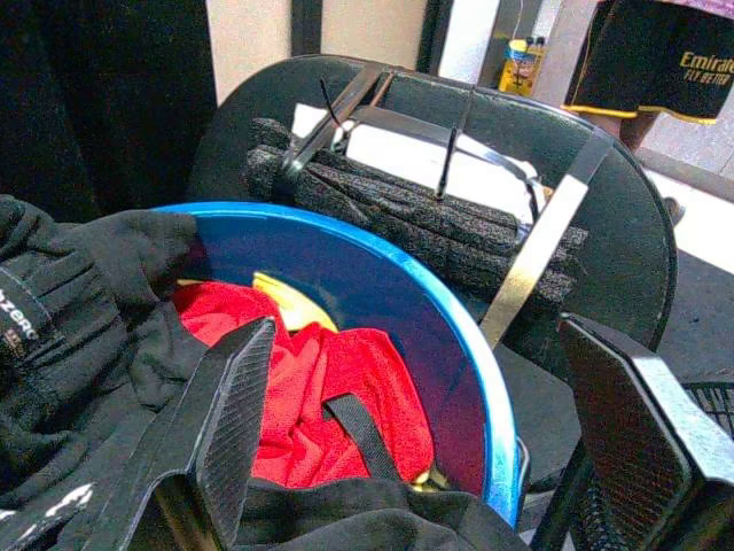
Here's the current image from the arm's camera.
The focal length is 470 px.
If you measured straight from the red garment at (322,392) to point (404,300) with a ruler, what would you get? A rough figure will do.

8 cm

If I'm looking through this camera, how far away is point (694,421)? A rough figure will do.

7 cm

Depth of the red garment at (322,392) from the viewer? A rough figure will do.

29 cm

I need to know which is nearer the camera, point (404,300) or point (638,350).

Point (638,350)

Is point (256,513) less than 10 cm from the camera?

No

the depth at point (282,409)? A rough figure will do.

26 cm

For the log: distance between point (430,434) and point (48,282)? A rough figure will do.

23 cm

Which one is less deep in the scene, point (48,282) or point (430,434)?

Point (48,282)

